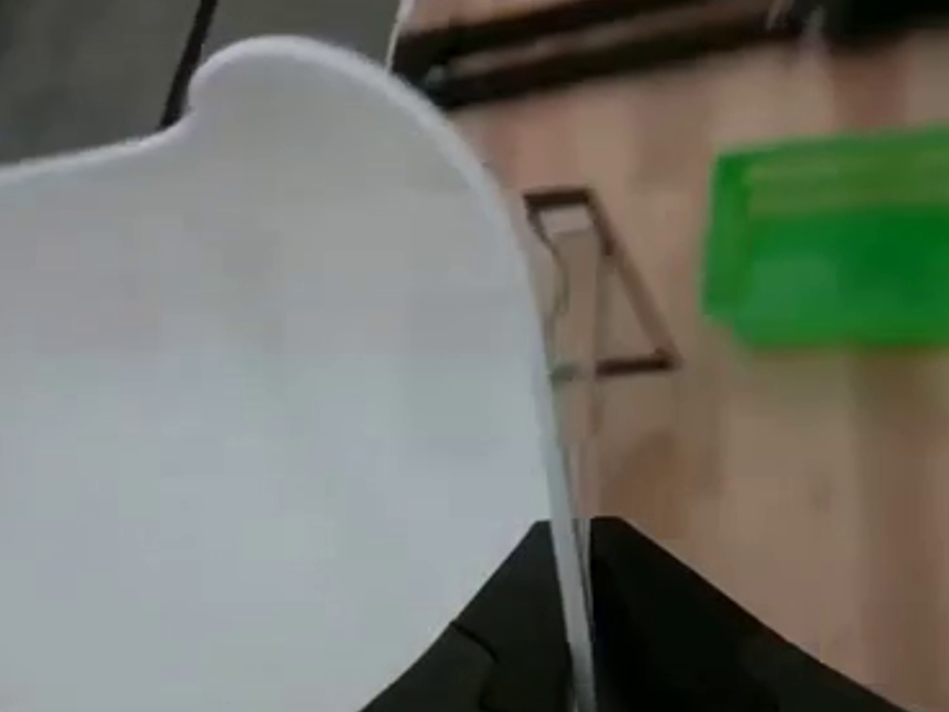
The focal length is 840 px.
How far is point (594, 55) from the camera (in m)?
0.64
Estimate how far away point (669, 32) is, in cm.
61.8
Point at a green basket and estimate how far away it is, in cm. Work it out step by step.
Pixel: (865, 225)
Edge pixels: (857, 136), (865, 343)
Size in the image = √((865 - 857)² + (343 - 136)²) = 207 px
Actual size ≈ 11.8 cm
Depth = focal length · actual size / size in the image = 840 · 11.8 / 207 = 47.9 cm
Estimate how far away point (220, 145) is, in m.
0.14
